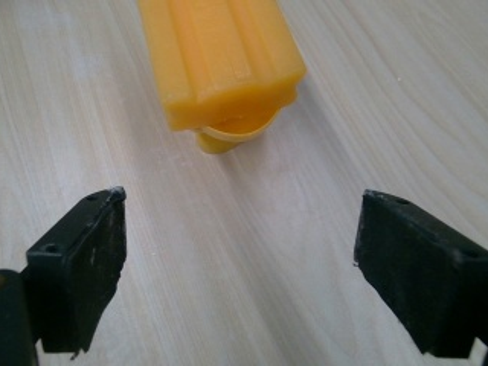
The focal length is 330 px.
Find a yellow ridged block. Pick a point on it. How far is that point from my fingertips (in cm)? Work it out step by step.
Where the fingertips would meet: at (234, 202), depth: about 11.2 cm
Yellow ridged block: at (226, 57), depth: about 15.7 cm
Ahead = object depth - fingertip depth = 15.7 - 11.2 = 4.5 cm
Right of the fingertips: about 0.0 cm
Down from the fingertips: about -6.6 cm
Straight-line distance = sqrt(ahead^2 + right^2 + down^2) = sqrt(4.5^2 + 0.0^2 + (-6.6)^2) = 8.0 cm
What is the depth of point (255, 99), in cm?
16.2
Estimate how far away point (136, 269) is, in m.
0.21
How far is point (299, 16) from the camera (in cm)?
27.5
